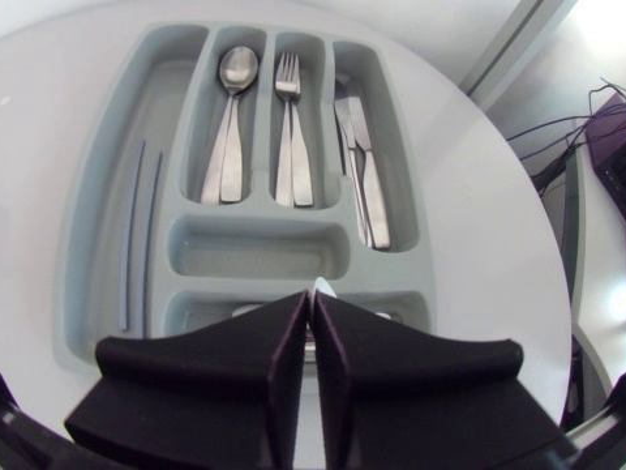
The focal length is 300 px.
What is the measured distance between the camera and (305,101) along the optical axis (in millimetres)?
302

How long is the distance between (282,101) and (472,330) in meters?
0.310

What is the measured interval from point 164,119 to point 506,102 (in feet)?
2.980

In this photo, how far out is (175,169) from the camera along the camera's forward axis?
0.193 meters

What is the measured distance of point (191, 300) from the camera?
0.182 metres

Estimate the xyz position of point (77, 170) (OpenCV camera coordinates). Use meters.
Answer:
(-0.183, -0.047, 0.173)

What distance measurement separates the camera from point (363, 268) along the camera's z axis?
0.675ft

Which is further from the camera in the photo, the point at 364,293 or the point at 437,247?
the point at 437,247

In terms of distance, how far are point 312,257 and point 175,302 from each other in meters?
0.105

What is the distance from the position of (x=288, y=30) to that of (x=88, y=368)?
0.368 meters

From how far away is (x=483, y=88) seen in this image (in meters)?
0.406

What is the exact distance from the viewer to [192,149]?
21.8cm

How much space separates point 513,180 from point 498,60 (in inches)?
8.13

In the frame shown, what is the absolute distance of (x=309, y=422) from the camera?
0.192 m

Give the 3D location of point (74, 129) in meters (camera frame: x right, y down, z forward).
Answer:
(-0.261, -0.111, 0.231)

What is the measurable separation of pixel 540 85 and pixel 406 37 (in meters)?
0.482

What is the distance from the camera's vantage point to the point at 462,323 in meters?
0.253

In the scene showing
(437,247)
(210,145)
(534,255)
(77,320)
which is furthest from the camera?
(534,255)

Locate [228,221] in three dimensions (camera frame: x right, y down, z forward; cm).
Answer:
(-5.7, -0.9, 19.6)

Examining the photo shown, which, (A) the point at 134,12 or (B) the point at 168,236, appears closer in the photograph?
(B) the point at 168,236

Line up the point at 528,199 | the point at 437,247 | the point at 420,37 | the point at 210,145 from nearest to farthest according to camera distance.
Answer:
the point at 210,145
the point at 437,247
the point at 528,199
the point at 420,37

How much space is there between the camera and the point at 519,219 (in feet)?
1.083
